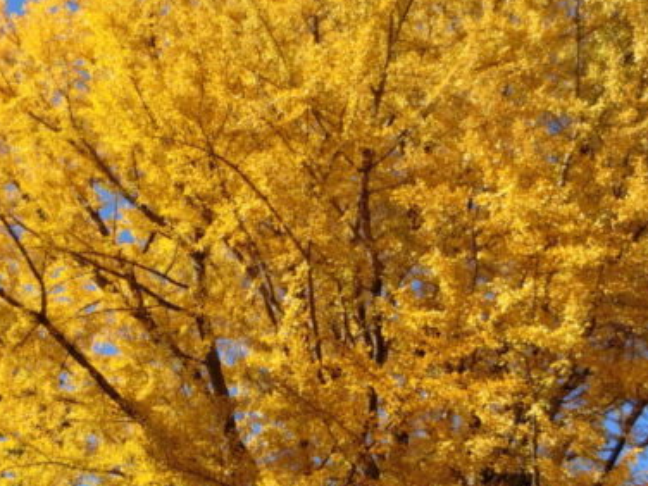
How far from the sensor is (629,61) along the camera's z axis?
5.30m

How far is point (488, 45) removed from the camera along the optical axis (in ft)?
15.6

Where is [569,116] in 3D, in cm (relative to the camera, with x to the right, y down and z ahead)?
(118, -61, 512)

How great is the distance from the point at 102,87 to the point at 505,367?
2258mm

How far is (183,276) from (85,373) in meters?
0.98

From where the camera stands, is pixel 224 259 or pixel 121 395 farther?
pixel 224 259

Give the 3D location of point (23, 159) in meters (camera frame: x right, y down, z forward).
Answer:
(-1.50, -0.42, 4.99)

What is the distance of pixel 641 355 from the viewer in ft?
17.1

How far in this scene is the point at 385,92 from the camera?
4.63 metres

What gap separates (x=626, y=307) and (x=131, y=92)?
2.32 metres

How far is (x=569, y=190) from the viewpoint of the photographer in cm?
450

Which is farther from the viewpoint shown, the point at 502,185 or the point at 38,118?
the point at 38,118

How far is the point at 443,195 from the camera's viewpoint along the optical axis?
422 centimetres

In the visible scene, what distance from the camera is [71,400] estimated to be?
475 centimetres

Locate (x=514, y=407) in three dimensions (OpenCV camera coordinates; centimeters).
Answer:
(80, 70, 435)

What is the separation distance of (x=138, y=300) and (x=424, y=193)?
1.57m

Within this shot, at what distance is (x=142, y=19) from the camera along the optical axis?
5.06m

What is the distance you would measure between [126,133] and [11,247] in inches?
36.1

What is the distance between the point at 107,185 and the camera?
547cm

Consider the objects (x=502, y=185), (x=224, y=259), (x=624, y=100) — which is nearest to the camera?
(x=502, y=185)

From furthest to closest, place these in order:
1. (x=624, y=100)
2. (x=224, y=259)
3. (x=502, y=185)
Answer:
(x=224, y=259), (x=624, y=100), (x=502, y=185)

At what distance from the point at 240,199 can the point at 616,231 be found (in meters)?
1.52
